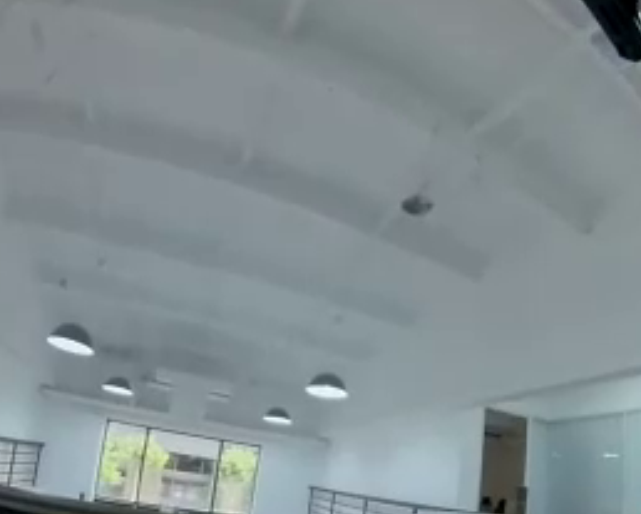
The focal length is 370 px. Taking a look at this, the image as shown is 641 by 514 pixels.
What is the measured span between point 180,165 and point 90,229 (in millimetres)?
1754

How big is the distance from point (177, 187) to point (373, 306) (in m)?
2.821

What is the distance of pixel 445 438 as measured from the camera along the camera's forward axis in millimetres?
4254

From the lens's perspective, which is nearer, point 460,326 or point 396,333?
point 460,326

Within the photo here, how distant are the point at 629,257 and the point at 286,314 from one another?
4.445 m

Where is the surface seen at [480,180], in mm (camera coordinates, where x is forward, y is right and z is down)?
(3316, 1379, -749)

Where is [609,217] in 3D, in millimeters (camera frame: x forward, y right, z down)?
(3049, 2628, -573)

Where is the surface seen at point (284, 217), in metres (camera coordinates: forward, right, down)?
(4.280, -0.383, -0.426)

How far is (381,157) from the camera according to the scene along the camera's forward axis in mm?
3423

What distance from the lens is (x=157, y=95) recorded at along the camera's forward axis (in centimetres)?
327.5

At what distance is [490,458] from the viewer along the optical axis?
14.823 feet

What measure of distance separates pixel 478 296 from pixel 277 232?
2.470 meters

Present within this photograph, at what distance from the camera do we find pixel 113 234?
4632 millimetres

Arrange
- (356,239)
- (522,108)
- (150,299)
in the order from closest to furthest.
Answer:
(522,108), (356,239), (150,299)

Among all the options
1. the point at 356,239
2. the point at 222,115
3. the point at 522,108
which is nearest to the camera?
the point at 522,108

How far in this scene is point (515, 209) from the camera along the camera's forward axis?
3.462 m

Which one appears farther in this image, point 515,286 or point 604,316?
point 515,286

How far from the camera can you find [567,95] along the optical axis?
2.396 metres

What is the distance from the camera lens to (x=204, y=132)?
3.567 meters

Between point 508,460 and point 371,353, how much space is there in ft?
9.267

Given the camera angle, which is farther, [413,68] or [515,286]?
[515,286]

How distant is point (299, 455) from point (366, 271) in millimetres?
3854

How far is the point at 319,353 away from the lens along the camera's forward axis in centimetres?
627.6
